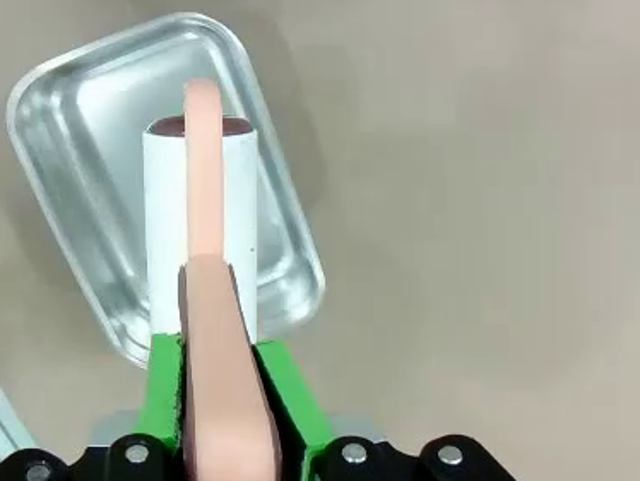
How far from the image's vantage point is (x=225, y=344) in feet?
0.461

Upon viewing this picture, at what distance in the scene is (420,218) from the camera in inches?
15.95

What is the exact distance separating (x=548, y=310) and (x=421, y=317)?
104 mm

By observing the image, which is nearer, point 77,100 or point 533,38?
point 77,100

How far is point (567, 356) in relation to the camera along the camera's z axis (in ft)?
1.551

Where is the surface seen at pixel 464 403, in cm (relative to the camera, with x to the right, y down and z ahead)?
(11.5, 12.7, 47.0)

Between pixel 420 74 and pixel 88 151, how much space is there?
208 mm

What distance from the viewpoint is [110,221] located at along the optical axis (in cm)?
36.4

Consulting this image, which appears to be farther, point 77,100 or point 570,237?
point 570,237

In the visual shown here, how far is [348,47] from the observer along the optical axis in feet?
1.171

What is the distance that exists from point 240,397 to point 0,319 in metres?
0.328

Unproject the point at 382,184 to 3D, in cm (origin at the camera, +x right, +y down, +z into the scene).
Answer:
(4.0, -3.6, 39.2)

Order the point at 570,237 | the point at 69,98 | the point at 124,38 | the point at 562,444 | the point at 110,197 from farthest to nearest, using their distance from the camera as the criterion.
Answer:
the point at 562,444 > the point at 570,237 > the point at 110,197 > the point at 69,98 > the point at 124,38

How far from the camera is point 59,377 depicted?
40.4 cm

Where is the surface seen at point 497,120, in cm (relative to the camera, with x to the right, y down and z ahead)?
(11.7, -7.7, 38.9)

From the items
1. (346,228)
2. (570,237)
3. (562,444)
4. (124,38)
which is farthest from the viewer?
(562,444)

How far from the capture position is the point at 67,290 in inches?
15.05

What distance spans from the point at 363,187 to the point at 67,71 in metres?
0.192

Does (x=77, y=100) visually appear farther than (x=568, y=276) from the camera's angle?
No

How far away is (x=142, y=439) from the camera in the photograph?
0.346 feet

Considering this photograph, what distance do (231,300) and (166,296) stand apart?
2.36 inches

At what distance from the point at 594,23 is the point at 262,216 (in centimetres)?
25.9

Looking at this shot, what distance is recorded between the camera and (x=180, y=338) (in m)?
0.149
